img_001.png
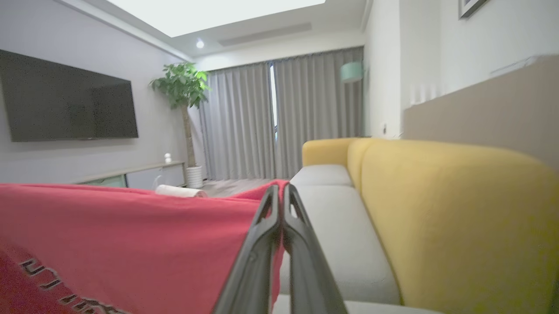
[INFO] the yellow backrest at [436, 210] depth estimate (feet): 1.6
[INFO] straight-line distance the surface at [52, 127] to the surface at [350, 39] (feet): 12.2
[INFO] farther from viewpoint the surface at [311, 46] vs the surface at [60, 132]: surface at [311, 46]
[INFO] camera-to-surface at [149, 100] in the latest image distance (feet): 9.6
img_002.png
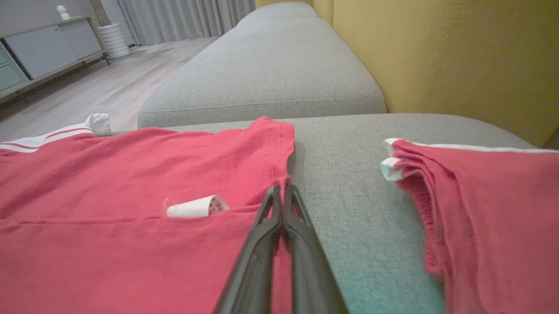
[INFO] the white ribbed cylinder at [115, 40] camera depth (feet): 8.0
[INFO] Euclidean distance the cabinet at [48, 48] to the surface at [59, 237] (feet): 8.6
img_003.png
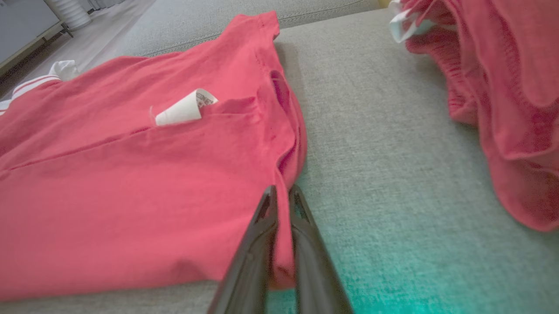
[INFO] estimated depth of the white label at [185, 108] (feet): 0.4
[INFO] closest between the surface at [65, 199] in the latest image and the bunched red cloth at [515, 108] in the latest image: bunched red cloth at [515, 108] in the latest image
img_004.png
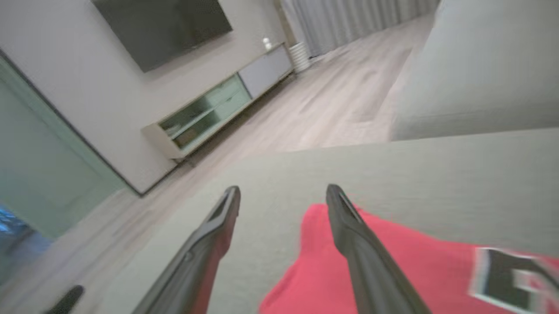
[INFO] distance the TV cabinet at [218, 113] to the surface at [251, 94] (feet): 1.5
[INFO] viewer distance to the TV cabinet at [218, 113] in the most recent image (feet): 6.9
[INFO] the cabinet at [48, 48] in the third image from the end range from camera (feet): 5.6
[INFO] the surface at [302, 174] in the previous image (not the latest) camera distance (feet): 0.3
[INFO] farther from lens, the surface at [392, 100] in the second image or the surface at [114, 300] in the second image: surface at [392, 100] in the second image
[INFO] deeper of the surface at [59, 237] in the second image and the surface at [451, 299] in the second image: surface at [59, 237] in the second image
